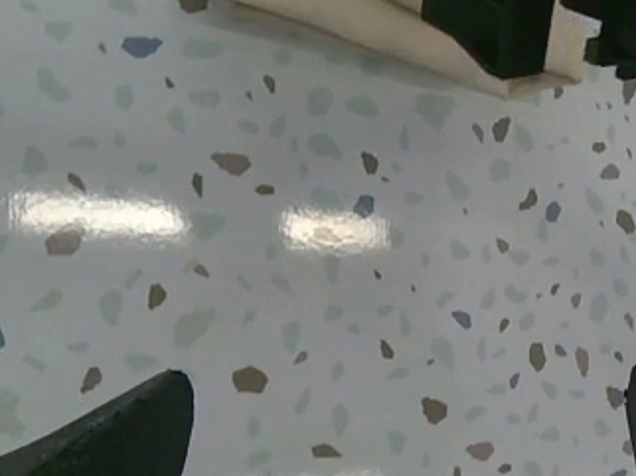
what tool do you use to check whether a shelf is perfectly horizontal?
a spirit level
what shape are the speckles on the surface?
they're irregular and angular, like little chips of stone.
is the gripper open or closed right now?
it's open, with its fingers spread well apart.
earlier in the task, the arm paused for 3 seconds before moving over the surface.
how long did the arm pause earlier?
3 seconds
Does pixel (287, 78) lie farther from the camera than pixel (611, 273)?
No.
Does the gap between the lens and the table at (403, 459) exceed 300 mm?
Yes.
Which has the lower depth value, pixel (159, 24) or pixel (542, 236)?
Pixel (159, 24).
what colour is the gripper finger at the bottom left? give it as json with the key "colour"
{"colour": "black"}
